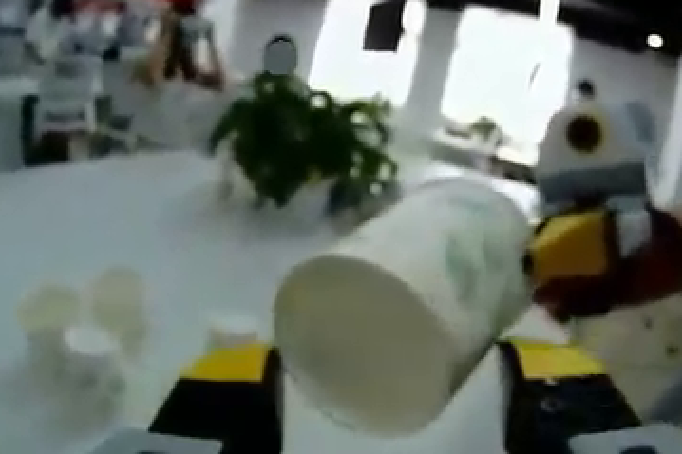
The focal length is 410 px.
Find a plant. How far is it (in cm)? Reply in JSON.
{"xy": [291, 137], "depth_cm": 72.0}
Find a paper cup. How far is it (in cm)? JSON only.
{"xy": [384, 321], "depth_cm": 9.6}
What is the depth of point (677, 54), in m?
4.321
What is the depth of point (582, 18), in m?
4.788
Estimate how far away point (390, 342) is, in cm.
9.6
